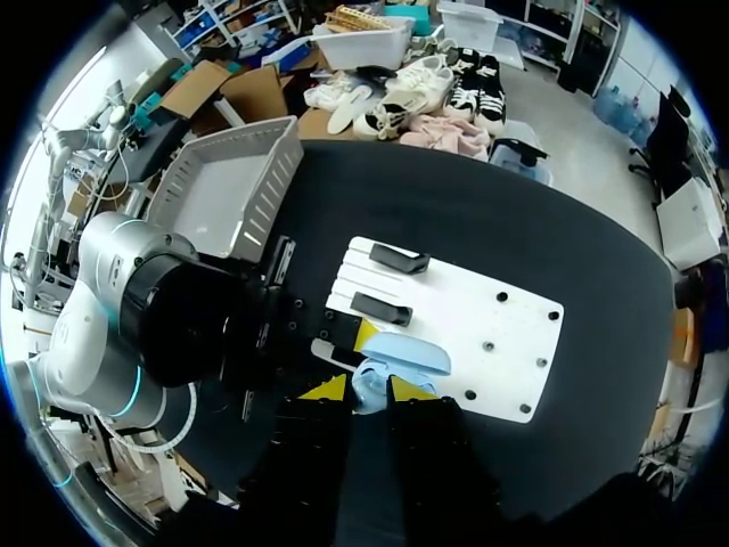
How far does the case at 401,359 lie from the point of view of this shot? Answer in metres.
0.113 metres
Find the distance between point 453,179 and the camera. Answer in metres.
0.312 metres
So how far away from us is point 517,344 in this picture? Answer in metres.
0.244 metres
Point 429,271 — depth? Answer in metres.
0.283 metres
what is distance of point 381,299 to the camera
Answer in metres.
0.286 metres
